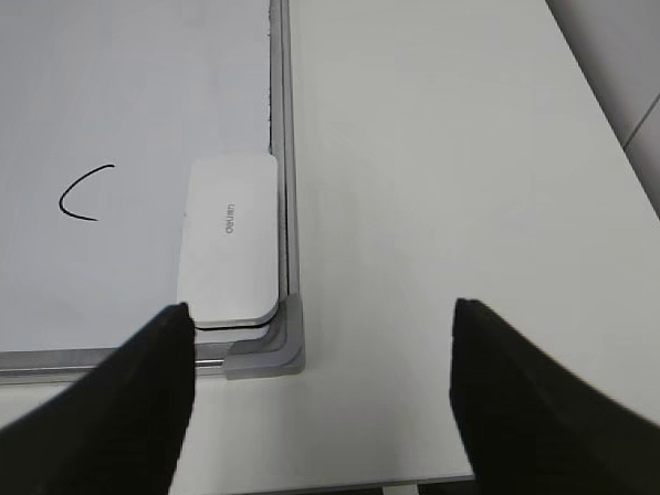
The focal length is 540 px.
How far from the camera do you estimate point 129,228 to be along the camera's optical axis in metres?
0.382

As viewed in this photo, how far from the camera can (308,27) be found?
0.520m

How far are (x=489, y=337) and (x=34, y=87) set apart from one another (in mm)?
480

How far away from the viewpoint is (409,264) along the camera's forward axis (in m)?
0.380

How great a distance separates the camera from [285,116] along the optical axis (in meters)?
0.444

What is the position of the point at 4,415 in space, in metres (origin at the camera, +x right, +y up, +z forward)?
(-0.189, -0.098, 0.321)

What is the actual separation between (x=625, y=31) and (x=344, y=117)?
0.237 meters

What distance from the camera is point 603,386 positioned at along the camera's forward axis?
336 mm

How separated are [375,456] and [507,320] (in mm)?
123

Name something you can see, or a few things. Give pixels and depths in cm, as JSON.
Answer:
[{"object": "eraser", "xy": [230, 240], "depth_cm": 34.1}]

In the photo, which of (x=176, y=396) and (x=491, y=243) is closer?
(x=176, y=396)

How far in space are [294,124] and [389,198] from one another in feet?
0.353

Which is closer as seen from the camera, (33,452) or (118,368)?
(33,452)

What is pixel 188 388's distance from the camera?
0.114m

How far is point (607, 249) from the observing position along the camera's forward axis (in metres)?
0.389

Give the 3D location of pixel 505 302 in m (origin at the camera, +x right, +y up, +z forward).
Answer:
(0.117, -0.036, 0.365)

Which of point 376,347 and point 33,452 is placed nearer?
point 33,452

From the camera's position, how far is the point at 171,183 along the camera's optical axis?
404 millimetres
